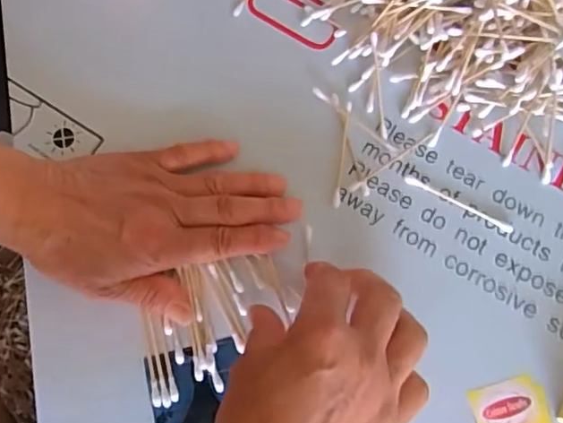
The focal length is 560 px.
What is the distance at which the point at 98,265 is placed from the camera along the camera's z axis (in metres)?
0.307

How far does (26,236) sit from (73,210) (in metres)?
0.028

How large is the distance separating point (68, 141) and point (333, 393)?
23.1cm

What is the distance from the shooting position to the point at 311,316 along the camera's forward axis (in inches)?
10.95

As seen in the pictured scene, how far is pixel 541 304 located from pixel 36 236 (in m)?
0.303

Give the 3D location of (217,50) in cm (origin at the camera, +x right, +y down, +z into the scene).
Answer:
(-4.6, -11.5, 38.9)

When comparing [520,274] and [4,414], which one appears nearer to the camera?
[520,274]

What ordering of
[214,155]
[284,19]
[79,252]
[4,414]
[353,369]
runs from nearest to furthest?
[353,369] → [79,252] → [214,155] → [284,19] → [4,414]

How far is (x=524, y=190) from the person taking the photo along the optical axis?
1.244 ft

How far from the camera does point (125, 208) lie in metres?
0.314

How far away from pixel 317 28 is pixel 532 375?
0.259 m

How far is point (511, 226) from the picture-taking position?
0.373m

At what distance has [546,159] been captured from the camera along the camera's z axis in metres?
0.381

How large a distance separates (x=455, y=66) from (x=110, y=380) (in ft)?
0.980

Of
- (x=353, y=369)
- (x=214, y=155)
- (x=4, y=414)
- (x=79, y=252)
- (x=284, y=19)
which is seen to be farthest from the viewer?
(x=4, y=414)

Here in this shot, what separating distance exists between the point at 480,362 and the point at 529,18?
22.0 centimetres

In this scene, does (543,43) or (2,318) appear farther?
(2,318)

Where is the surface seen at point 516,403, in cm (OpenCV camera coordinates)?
(13.5, 11.0, 34.8)

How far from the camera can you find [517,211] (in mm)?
376

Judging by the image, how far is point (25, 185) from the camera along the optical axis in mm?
301

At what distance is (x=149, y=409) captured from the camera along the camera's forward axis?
330mm

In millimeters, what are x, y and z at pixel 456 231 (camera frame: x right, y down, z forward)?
(111, 12, 370)
